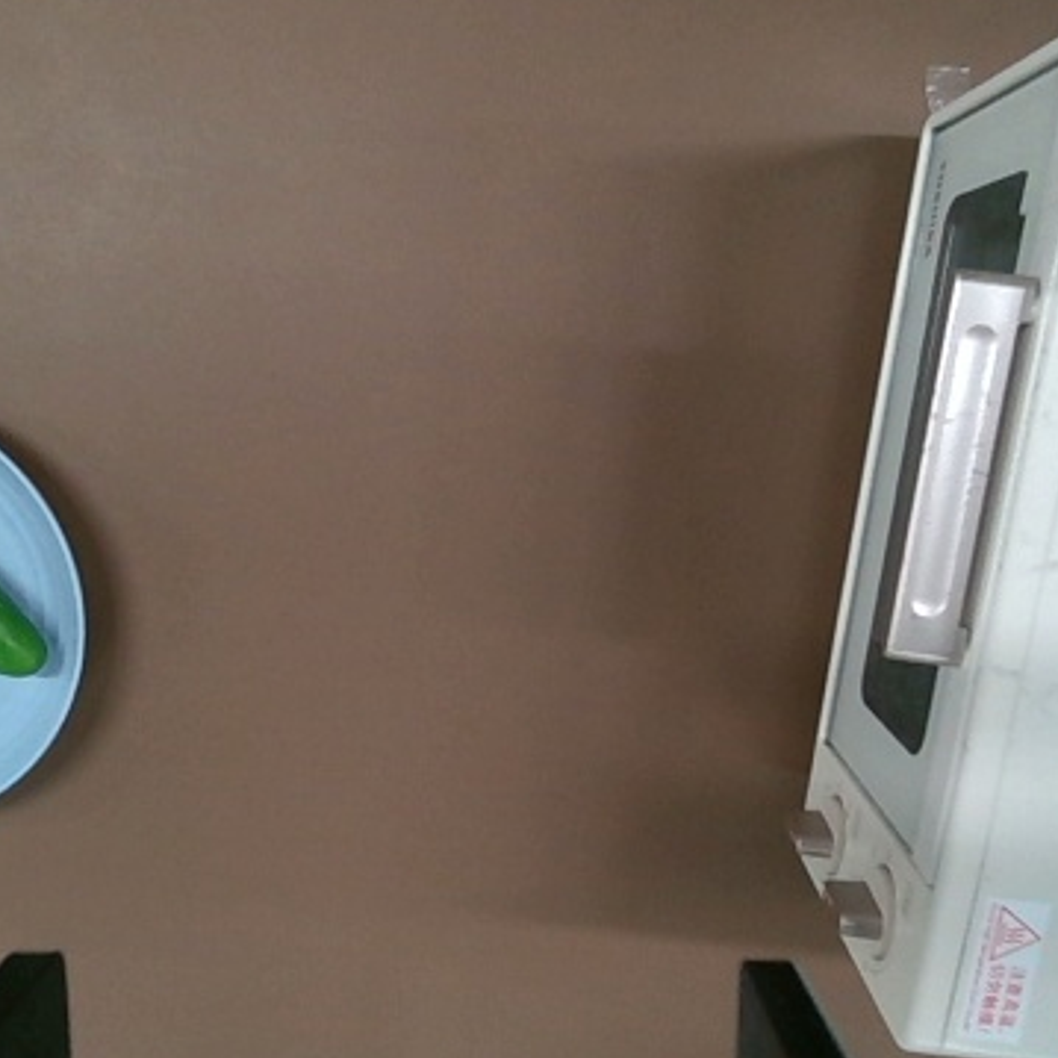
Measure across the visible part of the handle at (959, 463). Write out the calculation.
True span ≈ 13.1 cm
Opposite edges: (922, 660), (996, 275)
Span in pixels = √((996 − 922)² + (660 − 275)²) = 392 px
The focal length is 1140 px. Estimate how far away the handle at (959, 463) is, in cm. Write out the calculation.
Distance = focal length × true span ÷ span in pixels = 1140 × 13.1 ÷ 392 = 38.1 cm
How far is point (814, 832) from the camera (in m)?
0.522
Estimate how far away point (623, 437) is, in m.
0.572
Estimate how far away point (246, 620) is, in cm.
59.4
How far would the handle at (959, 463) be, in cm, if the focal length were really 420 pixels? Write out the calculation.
Distance = focal length × true span ÷ span in pixels = 420 × 13.1 ÷ 392 = 14.0 cm
